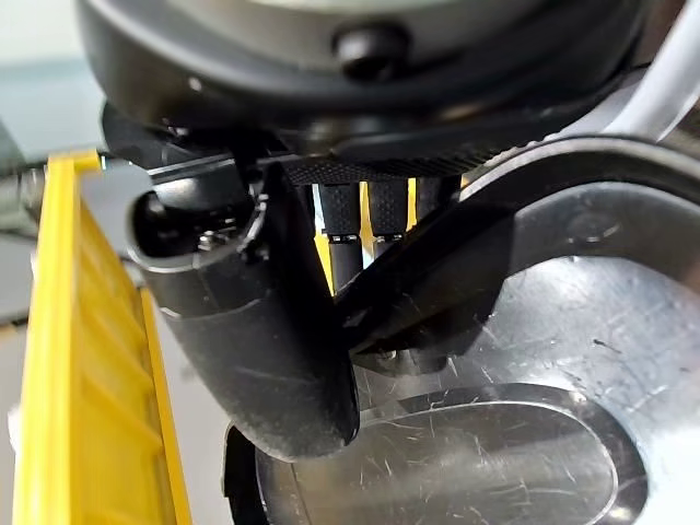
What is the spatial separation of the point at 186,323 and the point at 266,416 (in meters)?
0.03

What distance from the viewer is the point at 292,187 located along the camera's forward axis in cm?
6.8

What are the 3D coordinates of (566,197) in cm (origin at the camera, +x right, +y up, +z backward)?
(6.3, 2.2, -9.4)

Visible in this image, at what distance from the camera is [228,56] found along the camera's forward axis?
0.04 meters

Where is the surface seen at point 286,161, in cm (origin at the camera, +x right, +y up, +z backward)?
(-1.2, 2.1, -6.2)

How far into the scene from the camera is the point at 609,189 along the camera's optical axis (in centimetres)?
9.2

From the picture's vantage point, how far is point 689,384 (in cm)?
8.7

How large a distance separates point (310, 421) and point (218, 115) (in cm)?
6.8

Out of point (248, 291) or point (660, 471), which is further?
point (660, 471)

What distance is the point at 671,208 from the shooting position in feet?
0.28

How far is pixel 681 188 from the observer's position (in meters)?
0.08

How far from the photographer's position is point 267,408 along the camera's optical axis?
0.250 feet

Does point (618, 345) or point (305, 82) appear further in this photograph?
point (618, 345)

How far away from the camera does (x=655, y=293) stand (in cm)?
9.1

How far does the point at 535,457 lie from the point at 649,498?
0.03 meters

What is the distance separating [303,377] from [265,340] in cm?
1.3

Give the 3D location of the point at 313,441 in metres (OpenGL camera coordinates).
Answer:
(-0.009, -0.044, -0.087)

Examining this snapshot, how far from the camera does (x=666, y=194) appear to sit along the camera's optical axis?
0.09 meters

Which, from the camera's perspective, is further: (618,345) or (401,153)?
(618,345)

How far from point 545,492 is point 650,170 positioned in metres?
0.10

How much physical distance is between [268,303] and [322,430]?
0.04 metres
